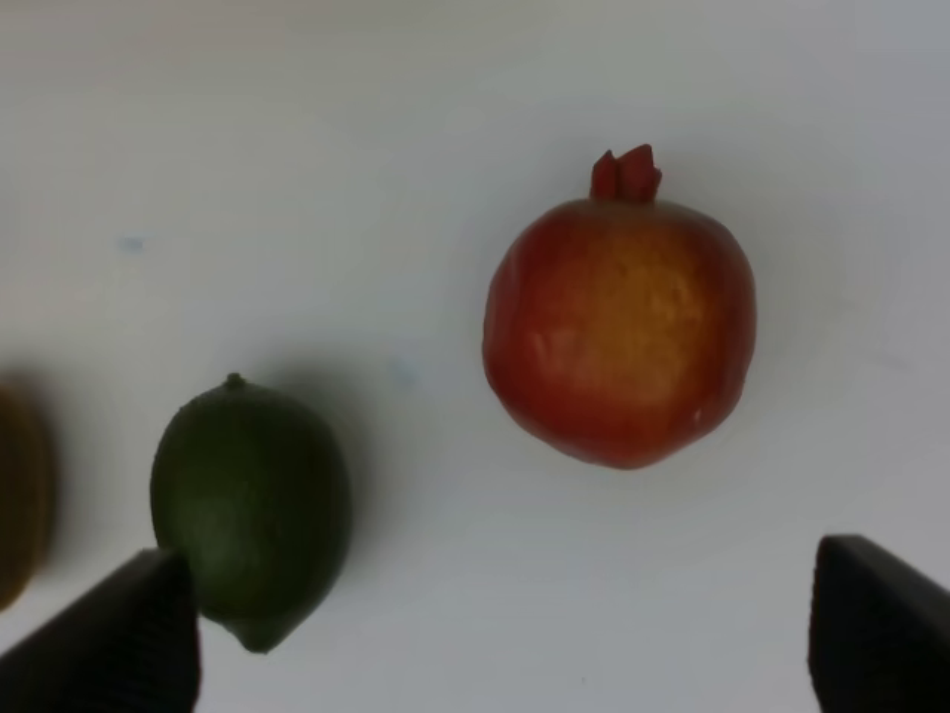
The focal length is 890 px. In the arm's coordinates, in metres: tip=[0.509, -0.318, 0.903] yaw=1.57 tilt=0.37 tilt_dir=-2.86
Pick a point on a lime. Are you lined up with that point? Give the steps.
Lime: at (251, 507)
Spot straight below the gripper: (538, 453)
Gap right in the image ≈ -0.082 m
Gap up in the image ≈ -0.015 m
Image right, in the arm's axes = (cos(yaw), sin(yaw)) = (cos(1.57), sin(1.57)) = (0.001, 1.000)
Image up, in the arm's axes = (-sin(yaw), cos(yaw)) = (-1.000, 0.001)
Move = gap right × image right + gap up × image up = -0.082 × (0.001, 1.000) + (-0.015) × (-1.000, 0.001) = (0.015, -0.082) m
New position = tip + move = (0.509, -0.318) + (0.015, -0.082) = (0.524, -0.400) m
Length of the move = √(0.015² + (-0.082)²) = 0.083 m
Lined up (within 0.02 m)? 0.083 ≥ 0.02, so no
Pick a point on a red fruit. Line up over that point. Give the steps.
Red fruit: at (619, 336)
Spot straight below the gripper: (538, 453)
Gap right in the image ≈ 0.022 m
Gap up in the image ≈ 0.033 m
Image right, in the arm's axes = (cos(yaw), sin(yaw)) = (cos(1.57), sin(1.57)) = (0.001, 1.000)
Image up, in the arm's axes = (-sin(yaw), cos(yaw)) = (-1.000, 0.001)
Move = gap right × image right + gap up × image up = 0.022 × (0.001, 1.000) + 0.033 × (-1.000, 0.001) = (-0.033, 0.022) m
New position = tip + move = (0.509, -0.318) + (-0.033, 0.022) = (0.476, -0.296) m
Length of the move = √((-0.033)² + 0.022²) = 0.040 m
Lined up before the move (within 0.02 m)? 0.040 ≥ 0.02, so no
